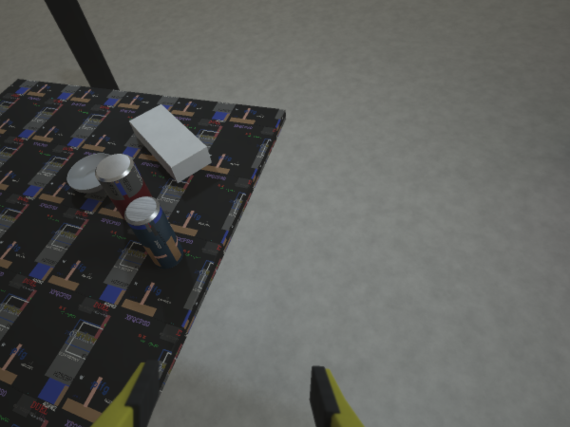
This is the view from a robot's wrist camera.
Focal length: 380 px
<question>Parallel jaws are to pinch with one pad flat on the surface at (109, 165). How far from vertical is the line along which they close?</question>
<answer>About 0°</answer>
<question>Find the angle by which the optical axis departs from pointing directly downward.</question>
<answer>About 37°</answer>
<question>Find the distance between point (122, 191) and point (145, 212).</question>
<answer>About 117 mm</answer>
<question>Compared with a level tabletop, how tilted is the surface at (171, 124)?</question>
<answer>About 0°</answer>
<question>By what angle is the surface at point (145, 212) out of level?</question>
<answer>About 1°</answer>
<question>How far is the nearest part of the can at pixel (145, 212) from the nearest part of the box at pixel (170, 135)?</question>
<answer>About 143 mm</answer>
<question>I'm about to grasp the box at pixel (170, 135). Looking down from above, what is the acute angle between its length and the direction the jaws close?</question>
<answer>About 52°</answer>
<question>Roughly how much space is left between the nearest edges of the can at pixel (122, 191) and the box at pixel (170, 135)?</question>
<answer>About 58 mm</answer>
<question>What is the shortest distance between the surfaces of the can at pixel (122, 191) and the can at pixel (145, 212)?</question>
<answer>About 71 mm</answer>
